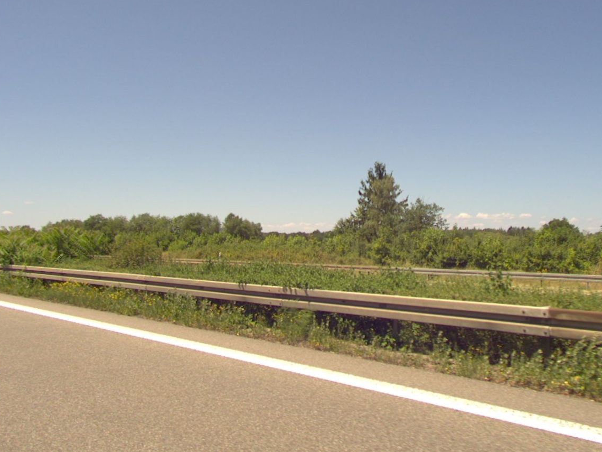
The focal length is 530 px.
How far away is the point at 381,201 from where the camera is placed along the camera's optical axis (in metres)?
71.7

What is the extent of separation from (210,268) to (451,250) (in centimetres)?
2605

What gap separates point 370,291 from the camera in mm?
7287

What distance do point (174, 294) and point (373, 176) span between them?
229 feet

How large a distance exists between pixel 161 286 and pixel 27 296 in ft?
18.0

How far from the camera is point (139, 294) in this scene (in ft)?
35.7

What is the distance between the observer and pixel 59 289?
1314 cm

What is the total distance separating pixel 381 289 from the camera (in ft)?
23.9

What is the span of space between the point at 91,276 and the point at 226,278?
14.7 ft

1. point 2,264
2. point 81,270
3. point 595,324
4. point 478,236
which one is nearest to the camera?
point 595,324

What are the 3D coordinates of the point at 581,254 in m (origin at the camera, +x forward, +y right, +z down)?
(30.69, 16.70, 1.61)

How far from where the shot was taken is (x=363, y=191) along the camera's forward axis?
76943 mm

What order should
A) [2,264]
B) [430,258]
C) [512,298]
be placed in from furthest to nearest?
[430,258] → [2,264] → [512,298]

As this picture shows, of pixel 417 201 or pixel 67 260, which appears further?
pixel 417 201

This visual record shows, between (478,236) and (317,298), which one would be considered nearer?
(317,298)

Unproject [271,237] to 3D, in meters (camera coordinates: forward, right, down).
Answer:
(50.29, -2.80, 1.06)

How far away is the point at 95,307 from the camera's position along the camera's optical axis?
11.5 m

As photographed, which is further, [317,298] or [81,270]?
[81,270]

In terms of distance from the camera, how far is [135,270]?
13.6 meters

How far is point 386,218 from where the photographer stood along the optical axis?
6722 centimetres

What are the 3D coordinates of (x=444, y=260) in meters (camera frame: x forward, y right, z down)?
(34.85, 9.66, 2.25)

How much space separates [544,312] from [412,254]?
33543 mm

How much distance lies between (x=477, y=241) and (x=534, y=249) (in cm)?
442
